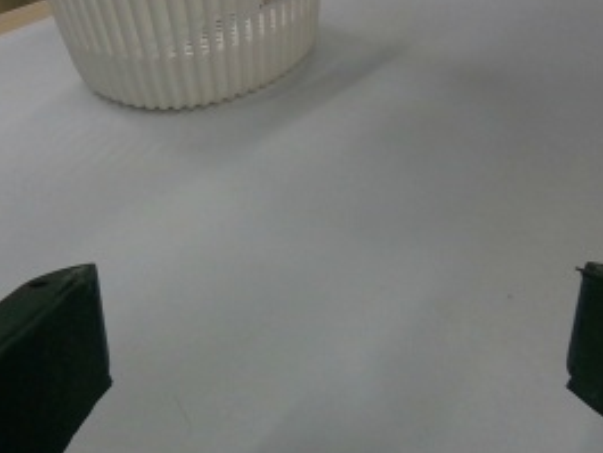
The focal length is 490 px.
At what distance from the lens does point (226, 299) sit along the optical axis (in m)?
0.174

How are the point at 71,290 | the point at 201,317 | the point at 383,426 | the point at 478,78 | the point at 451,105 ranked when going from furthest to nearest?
1. the point at 478,78
2. the point at 451,105
3. the point at 201,317
4. the point at 383,426
5. the point at 71,290

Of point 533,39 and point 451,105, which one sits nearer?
point 451,105

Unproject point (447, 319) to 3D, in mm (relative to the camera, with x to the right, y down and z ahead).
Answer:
(50, 32, 167)

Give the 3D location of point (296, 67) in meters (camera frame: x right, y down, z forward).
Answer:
(-0.003, -0.095, 0.299)

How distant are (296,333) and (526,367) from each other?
2.90 inches

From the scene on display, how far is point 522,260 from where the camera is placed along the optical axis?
0.187 metres

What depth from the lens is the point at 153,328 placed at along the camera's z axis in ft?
0.542

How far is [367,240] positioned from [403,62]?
0.156 metres

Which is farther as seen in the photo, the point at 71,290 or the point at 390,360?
the point at 390,360

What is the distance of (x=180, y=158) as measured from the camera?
23.4 centimetres

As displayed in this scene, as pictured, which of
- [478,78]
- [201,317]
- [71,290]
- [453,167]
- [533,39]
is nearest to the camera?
[71,290]

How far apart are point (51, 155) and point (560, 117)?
25.8cm

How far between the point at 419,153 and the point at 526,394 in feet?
0.406

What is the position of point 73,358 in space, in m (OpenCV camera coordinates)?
(-0.038, 0.022, 0.080)

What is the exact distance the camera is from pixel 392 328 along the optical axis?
0.540 feet

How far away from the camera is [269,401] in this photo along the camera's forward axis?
14.6cm

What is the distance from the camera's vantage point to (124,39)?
0.766 feet

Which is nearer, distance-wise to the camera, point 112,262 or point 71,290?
point 71,290

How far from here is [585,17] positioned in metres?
0.354

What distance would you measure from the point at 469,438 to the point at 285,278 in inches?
3.15

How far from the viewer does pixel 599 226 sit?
0.656 feet

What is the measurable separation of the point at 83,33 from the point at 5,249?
0.114 m
